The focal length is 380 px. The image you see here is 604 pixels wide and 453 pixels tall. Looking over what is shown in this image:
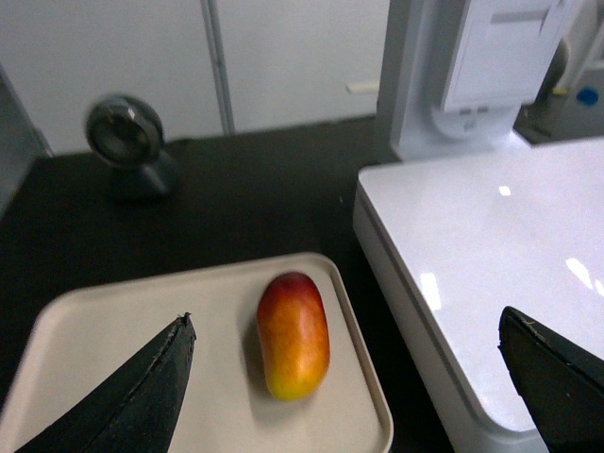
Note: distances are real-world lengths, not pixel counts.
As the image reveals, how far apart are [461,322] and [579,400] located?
0.212m

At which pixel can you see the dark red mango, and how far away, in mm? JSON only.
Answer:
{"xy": [293, 335], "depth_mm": 307}

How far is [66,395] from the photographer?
328 mm

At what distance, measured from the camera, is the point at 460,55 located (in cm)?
39.6

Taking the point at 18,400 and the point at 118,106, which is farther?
the point at 118,106

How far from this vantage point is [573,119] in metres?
0.557

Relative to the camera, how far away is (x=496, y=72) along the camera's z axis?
0.420 meters

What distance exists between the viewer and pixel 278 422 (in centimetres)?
30.8

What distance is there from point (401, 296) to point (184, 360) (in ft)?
0.865

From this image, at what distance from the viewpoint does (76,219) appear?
1.645ft

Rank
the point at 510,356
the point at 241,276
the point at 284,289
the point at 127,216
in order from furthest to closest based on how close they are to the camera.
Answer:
the point at 127,216
the point at 241,276
the point at 284,289
the point at 510,356

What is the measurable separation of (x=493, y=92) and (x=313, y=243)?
271 millimetres

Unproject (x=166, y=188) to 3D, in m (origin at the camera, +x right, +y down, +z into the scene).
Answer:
(-0.201, -0.065, 0.530)

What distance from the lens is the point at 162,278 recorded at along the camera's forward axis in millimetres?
410

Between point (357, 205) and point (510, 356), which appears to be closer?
point (510, 356)

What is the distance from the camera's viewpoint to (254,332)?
0.368 metres

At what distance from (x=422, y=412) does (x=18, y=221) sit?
21.23 inches

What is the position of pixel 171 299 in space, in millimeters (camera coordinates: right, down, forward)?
(-147, 69, 401)
